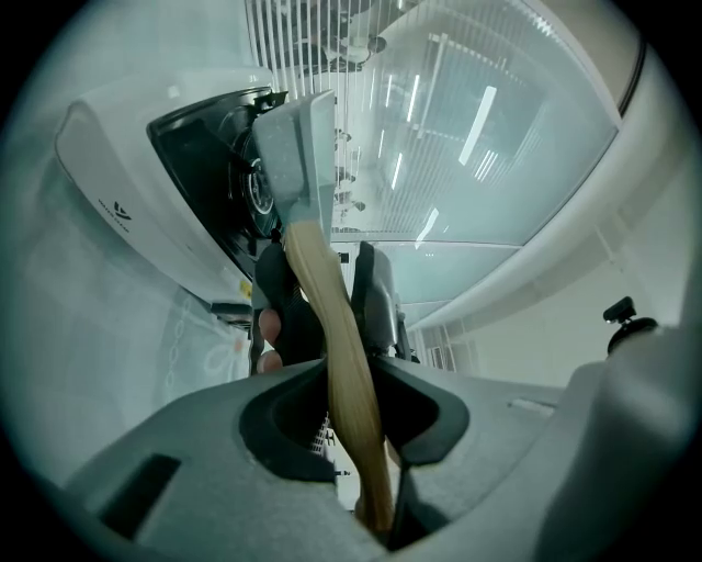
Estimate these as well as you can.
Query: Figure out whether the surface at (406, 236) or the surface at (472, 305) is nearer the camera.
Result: Pretty sure it's the surface at (406, 236).
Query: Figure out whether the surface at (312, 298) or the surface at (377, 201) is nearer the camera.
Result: Pretty sure it's the surface at (312, 298).
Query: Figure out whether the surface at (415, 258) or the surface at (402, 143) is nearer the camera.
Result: Pretty sure it's the surface at (402, 143).
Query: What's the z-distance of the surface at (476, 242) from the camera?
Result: Depth: 87.6 cm.
